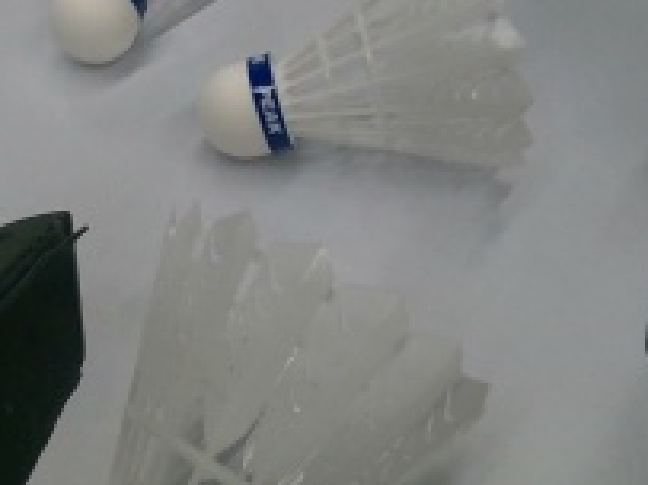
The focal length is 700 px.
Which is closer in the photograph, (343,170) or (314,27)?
(343,170)

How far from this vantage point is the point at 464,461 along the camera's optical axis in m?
0.14

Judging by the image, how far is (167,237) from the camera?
0.17m

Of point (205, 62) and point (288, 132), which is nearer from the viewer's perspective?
point (288, 132)

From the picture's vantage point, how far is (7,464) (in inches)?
2.99

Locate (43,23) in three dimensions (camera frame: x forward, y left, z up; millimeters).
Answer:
(222, 93, 73)

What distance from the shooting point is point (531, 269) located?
6.98 inches

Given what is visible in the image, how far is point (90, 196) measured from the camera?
17.9 cm

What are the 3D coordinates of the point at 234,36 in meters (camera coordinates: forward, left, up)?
(0.226, 0.030, 0.069)

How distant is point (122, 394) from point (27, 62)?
0.12 m

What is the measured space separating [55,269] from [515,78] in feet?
0.38

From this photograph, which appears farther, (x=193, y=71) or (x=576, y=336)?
(x=193, y=71)

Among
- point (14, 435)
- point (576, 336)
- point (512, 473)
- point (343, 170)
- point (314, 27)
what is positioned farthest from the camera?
point (314, 27)

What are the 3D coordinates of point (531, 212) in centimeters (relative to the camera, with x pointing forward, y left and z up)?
(18.9, -5.5, 0.8)

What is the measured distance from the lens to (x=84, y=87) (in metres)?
0.20

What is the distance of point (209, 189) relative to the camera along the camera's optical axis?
184 mm

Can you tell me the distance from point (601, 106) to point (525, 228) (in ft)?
0.20

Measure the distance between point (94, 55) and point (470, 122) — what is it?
4.46 inches

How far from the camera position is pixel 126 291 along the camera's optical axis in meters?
0.16

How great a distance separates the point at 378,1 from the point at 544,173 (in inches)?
2.73

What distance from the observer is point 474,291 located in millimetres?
171

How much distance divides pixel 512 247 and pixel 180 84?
0.11 metres

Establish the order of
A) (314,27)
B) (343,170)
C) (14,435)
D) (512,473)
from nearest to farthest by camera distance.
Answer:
1. (14,435)
2. (512,473)
3. (343,170)
4. (314,27)
